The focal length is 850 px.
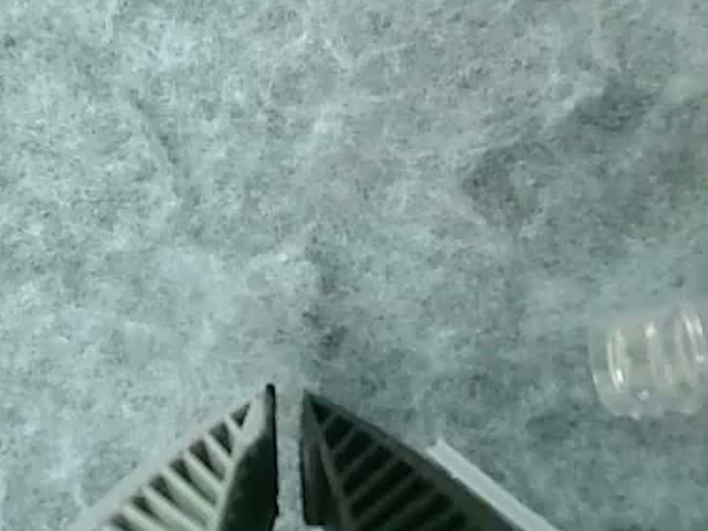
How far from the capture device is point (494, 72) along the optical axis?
0.167 meters

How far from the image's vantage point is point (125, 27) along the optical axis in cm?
16.8

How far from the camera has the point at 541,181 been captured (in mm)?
163

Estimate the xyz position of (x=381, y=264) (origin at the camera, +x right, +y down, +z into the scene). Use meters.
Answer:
(0.005, 0.000, 0.164)

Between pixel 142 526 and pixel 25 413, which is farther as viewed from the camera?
pixel 25 413

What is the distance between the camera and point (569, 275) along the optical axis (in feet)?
0.537

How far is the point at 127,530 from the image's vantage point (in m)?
0.101

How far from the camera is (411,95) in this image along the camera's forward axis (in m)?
0.167

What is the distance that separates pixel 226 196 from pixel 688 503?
10.5cm

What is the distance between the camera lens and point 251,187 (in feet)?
0.542

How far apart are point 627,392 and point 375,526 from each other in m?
0.074

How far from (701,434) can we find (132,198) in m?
0.117

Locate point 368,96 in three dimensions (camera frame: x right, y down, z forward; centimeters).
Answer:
(0.3, -3.2, 16.7)

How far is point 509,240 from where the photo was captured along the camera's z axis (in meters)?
0.164

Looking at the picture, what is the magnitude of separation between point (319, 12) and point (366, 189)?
0.035 meters

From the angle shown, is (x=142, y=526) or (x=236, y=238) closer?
(x=142, y=526)

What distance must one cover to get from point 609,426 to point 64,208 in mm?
112

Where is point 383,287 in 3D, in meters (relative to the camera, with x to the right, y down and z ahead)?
(0.006, 0.004, 0.164)

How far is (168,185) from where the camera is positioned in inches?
6.52

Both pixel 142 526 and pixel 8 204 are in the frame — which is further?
pixel 8 204

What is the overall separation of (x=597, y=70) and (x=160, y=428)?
0.352 ft
